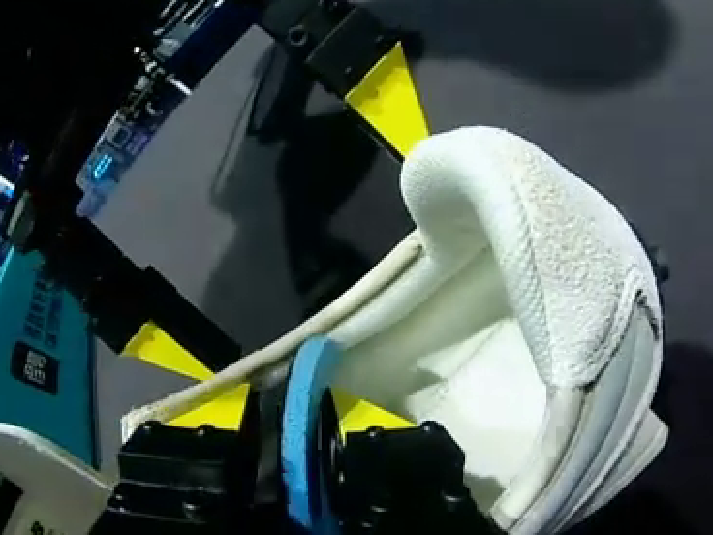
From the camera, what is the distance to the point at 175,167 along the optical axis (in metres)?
0.527

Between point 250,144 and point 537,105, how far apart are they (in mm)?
296

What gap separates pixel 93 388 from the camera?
36.9 centimetres

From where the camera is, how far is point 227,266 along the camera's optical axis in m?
0.319

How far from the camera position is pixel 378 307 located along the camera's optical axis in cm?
11.0

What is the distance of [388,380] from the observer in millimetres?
130

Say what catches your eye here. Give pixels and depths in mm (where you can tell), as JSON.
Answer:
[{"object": "thin blue insole", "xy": [309, 454], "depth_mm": 82}, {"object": "heel collar", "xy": [541, 241]}]

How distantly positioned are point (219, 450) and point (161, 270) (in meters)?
0.372

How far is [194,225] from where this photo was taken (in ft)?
1.294

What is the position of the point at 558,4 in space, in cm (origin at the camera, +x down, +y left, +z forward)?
(-18.8, -15.8, 23.2)

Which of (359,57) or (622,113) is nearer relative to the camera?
(359,57)

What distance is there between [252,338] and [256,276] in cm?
5.0

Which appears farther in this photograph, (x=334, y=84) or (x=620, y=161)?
(x=620, y=161)

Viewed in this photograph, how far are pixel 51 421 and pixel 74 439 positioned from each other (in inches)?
1.11

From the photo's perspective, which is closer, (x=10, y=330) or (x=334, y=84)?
(x=334, y=84)

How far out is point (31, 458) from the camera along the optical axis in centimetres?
6.5

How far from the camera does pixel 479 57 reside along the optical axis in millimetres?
258

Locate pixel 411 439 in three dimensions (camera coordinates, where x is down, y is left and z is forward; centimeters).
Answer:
(3.5, -1.2, 7.9)
